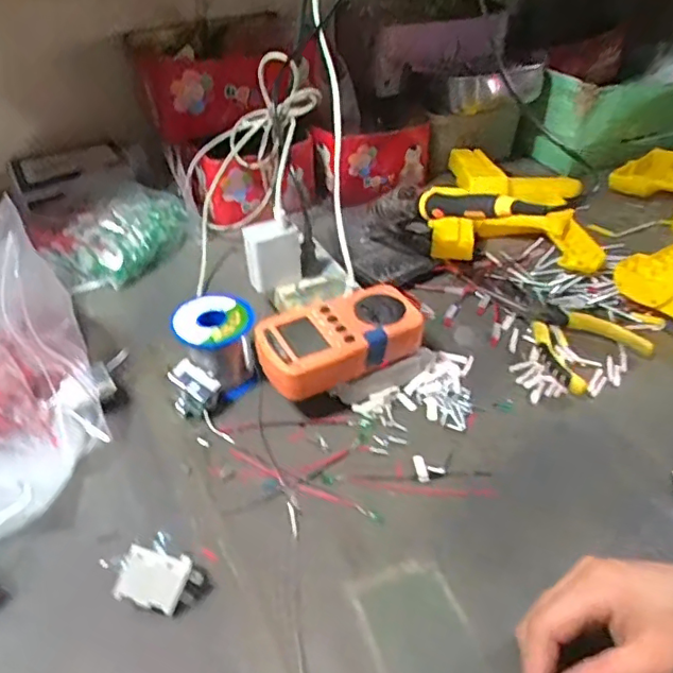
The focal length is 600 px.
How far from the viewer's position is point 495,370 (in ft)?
1.722

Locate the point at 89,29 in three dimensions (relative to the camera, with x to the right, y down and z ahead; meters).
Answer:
(-0.332, -0.413, 0.805)

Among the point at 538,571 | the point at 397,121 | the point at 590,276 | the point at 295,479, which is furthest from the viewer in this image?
the point at 397,121

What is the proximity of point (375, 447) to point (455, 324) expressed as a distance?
0.172 meters

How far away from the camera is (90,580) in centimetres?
38.0

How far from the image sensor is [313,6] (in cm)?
51.9

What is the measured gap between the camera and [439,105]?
80.7 cm

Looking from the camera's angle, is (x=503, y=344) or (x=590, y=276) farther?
(x=590, y=276)

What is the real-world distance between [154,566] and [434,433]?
8.89 inches

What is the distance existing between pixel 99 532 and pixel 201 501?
0.070 m

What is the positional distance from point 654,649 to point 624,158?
28.15 inches

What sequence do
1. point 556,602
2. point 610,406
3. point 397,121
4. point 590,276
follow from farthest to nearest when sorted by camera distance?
point 397,121 > point 590,276 > point 610,406 > point 556,602

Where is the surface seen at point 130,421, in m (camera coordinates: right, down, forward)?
(-0.168, 0.069, 0.487)

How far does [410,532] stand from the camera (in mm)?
407

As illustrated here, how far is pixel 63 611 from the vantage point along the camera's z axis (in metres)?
0.365

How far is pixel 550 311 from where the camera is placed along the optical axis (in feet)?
1.842

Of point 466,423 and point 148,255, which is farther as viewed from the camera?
point 148,255

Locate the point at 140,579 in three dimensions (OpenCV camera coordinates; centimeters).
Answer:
(-11.5, 14.2, 35.0)

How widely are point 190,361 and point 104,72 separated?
58.4 cm

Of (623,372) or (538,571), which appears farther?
(623,372)

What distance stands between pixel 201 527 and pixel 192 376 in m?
0.122

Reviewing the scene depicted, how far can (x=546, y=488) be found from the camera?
42.7 centimetres

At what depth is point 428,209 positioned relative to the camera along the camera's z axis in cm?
53.5
